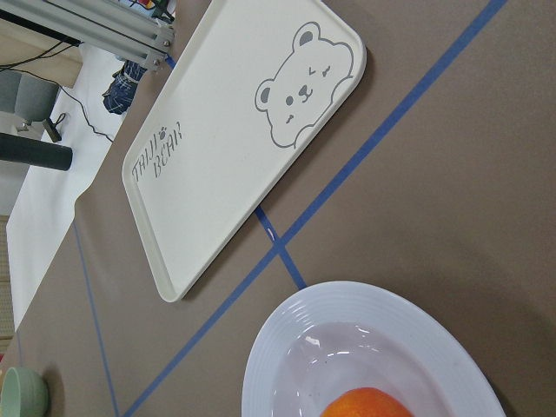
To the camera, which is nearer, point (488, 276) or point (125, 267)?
point (488, 276)

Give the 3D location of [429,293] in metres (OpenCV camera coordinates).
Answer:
(0.107, 0.061, 0.287)

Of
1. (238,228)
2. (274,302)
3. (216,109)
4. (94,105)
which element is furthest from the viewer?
(94,105)

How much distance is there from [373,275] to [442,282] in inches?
2.12

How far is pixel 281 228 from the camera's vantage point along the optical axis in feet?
1.292

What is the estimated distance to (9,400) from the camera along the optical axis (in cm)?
80.9

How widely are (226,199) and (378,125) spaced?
196 mm

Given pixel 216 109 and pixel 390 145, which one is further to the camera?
pixel 216 109

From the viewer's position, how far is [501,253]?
257 mm

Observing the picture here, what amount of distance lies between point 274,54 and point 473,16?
20.4 cm

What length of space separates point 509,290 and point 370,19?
24.5cm

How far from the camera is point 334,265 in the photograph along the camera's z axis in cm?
34.5

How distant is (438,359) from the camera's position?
0.244 meters

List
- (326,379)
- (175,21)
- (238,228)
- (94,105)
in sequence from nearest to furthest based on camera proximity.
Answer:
(326,379) → (238,228) → (175,21) → (94,105)

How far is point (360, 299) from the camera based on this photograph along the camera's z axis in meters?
0.285

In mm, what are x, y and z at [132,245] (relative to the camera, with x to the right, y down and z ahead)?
(-219, 57, 599)

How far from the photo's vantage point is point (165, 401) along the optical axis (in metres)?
0.496

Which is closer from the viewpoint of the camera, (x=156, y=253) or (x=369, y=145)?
(x=369, y=145)

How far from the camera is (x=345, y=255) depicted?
0.339 metres

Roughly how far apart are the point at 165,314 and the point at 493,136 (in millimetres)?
425

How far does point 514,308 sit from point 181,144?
42.4cm

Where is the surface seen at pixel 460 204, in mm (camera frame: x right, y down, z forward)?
(126, -2, 279)

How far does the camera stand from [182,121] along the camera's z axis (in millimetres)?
540
